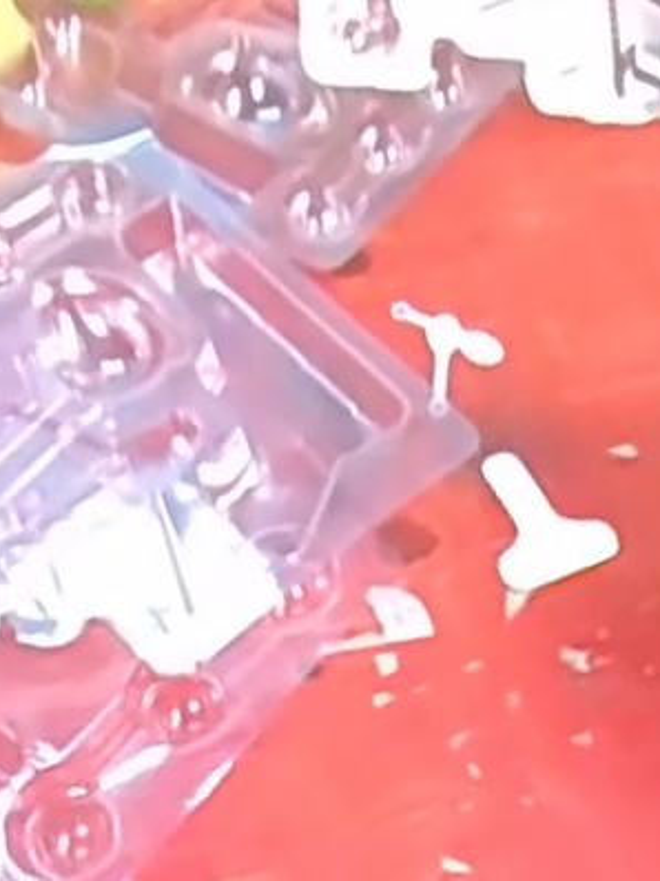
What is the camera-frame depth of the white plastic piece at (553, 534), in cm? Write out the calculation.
Edges: (502, 451), (556, 581)
True size across the view ≈ 4.1 cm
Size in the image = √((556 − 502)² + (581 − 451)²) = 141 px
Focal length ≈ 1510 px
Depth = focal length × true size / size in the image = 1510 × 4.1 / 141 = 43.9 cm
